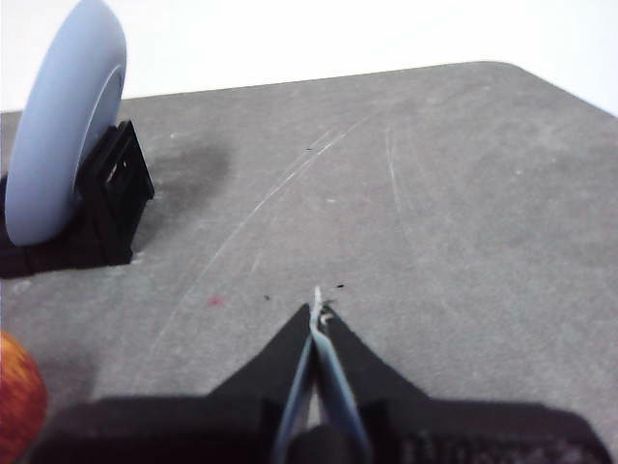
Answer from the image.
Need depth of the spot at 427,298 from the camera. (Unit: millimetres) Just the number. 296
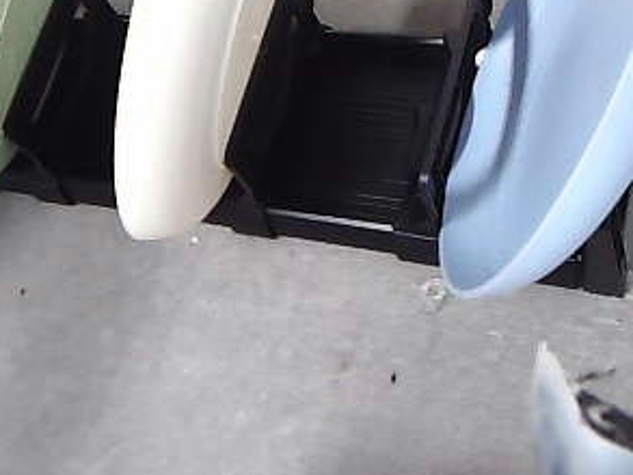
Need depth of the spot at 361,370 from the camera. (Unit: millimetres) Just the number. 454
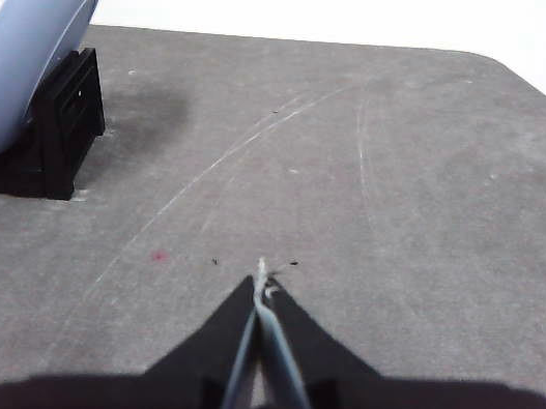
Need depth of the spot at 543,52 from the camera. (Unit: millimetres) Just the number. 773
